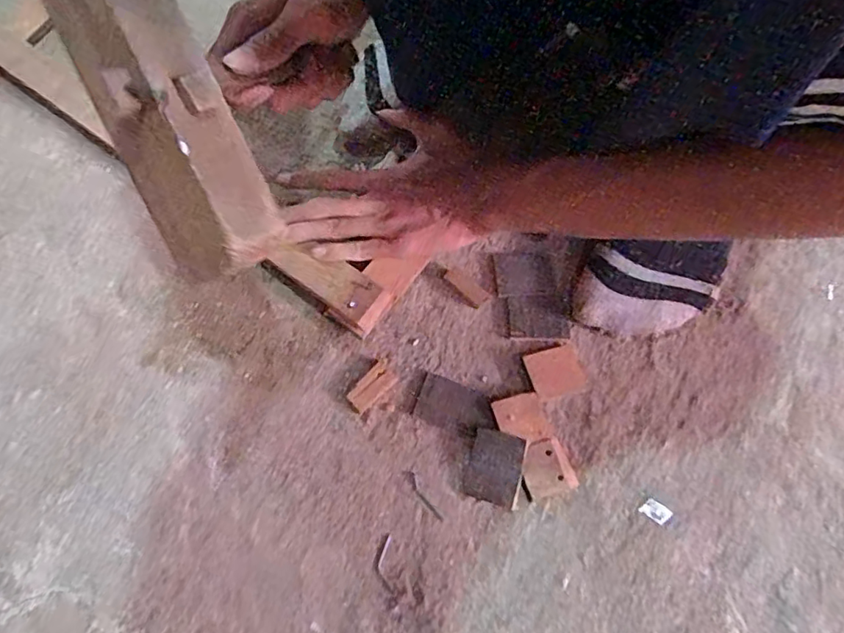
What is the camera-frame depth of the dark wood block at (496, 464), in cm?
40.0
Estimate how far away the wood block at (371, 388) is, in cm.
42.1
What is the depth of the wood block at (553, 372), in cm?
42.6
